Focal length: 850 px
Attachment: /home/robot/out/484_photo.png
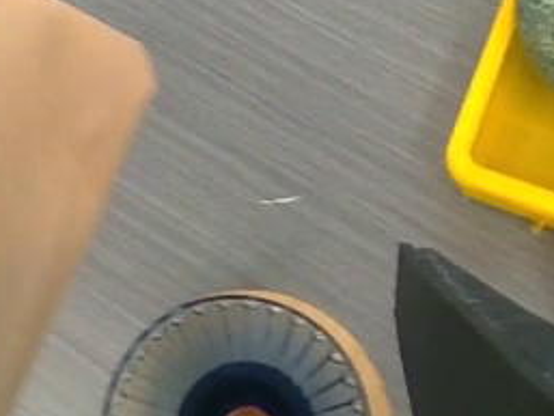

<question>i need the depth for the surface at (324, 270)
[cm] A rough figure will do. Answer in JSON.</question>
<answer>{"estimate_cm": 52}</answer>
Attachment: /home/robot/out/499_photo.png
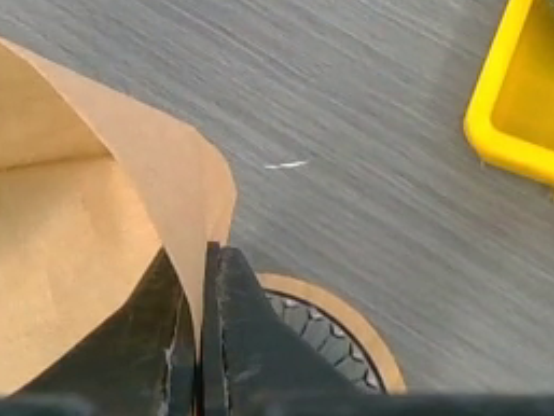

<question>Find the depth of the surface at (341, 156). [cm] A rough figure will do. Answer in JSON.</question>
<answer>{"estimate_cm": 50}</answer>
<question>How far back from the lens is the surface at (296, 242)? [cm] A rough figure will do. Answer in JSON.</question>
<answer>{"estimate_cm": 49}</answer>
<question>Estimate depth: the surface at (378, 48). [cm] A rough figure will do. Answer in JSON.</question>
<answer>{"estimate_cm": 52}</answer>
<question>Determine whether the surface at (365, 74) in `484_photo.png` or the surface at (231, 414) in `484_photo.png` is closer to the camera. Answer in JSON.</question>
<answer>{"estimate": "surface at (231, 414) in `484_photo.png`"}</answer>
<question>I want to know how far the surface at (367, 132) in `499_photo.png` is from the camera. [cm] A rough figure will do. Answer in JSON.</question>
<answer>{"estimate_cm": 50}</answer>
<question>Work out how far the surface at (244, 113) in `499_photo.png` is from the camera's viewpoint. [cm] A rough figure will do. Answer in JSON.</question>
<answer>{"estimate_cm": 51}</answer>
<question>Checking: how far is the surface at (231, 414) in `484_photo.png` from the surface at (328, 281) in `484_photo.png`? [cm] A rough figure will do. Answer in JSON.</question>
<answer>{"estimate_cm": 16}</answer>
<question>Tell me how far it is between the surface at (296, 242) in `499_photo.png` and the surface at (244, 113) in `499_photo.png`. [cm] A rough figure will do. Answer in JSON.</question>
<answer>{"estimate_cm": 9}</answer>
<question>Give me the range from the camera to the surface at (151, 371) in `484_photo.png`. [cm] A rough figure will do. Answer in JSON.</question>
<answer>{"estimate_cm": 33}</answer>
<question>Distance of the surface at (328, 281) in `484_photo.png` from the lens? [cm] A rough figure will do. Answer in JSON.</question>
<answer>{"estimate_cm": 51}</answer>
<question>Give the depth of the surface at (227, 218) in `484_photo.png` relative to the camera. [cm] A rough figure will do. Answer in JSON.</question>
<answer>{"estimate_cm": 53}</answer>
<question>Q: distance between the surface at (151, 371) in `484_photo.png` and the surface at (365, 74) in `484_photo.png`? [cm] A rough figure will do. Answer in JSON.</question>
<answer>{"estimate_cm": 29}</answer>
